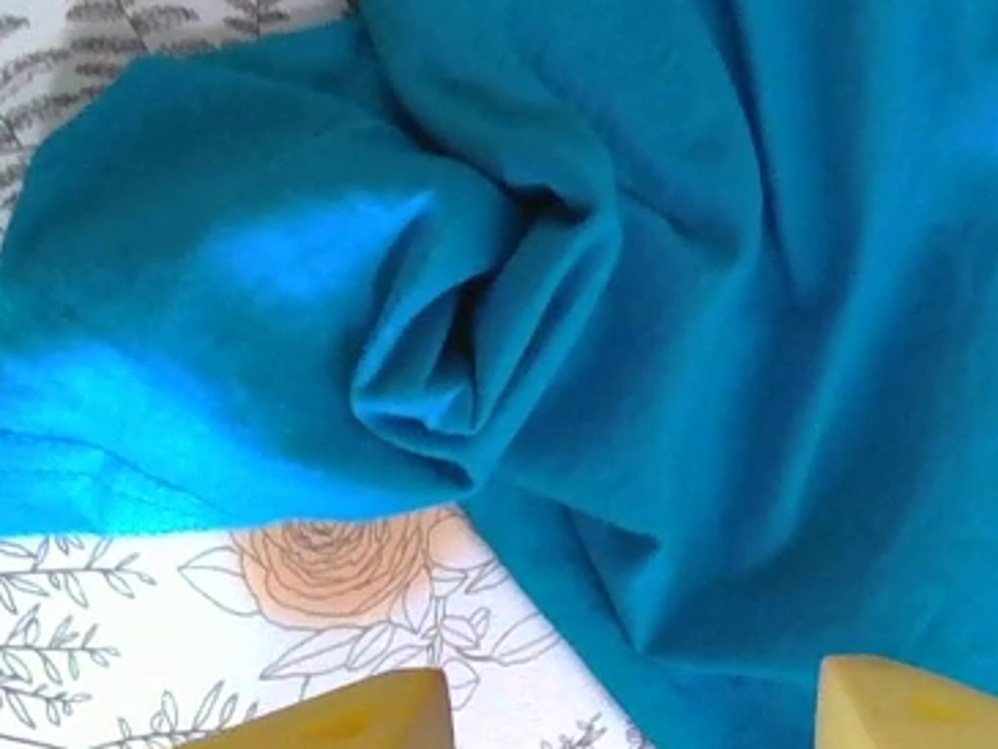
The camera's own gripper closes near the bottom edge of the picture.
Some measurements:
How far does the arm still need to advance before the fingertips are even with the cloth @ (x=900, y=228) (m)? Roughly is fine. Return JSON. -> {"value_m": 0.16}
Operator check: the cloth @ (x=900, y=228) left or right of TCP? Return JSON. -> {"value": "right"}
